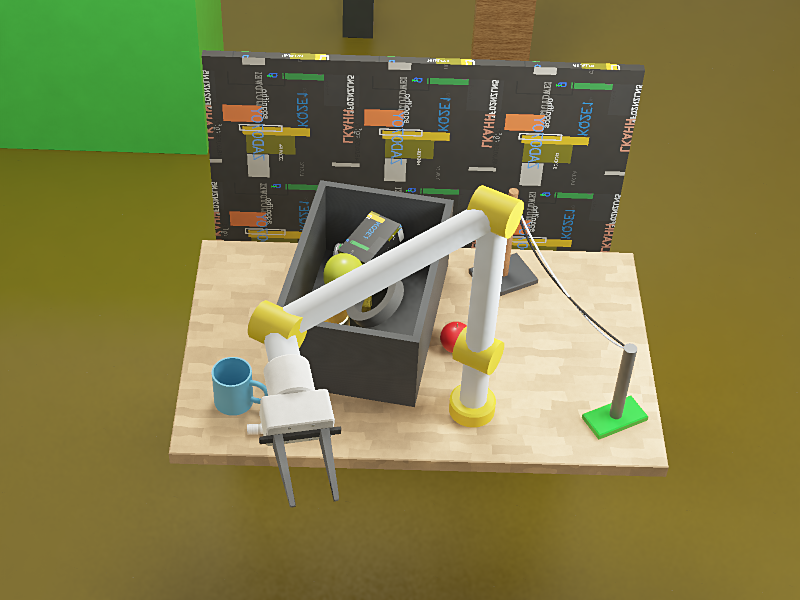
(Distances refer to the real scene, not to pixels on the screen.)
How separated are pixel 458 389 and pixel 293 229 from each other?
0.774 m

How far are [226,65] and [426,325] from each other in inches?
28.48

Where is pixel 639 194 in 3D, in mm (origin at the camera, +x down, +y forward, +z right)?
(-312, 4082, 707)

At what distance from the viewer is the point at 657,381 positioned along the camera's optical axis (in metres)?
3.561

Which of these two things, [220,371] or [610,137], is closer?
[220,371]

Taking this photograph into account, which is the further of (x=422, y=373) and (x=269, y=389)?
(x=422, y=373)

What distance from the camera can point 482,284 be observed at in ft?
7.312

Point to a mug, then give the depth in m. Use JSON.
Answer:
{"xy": [234, 386], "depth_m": 2.402}

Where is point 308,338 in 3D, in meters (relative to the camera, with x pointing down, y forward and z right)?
(0.067, 2.409, -0.159)

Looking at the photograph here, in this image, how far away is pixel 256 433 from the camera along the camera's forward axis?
2419 mm

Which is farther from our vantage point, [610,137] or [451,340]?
[610,137]

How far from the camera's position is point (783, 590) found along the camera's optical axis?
3.126m

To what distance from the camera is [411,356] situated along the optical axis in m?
2.393

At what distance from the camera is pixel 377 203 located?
265.4cm

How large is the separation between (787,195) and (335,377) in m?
2.116

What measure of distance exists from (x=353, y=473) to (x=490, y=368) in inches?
41.08

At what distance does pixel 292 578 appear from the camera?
310.1 centimetres

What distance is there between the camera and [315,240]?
2630 millimetres
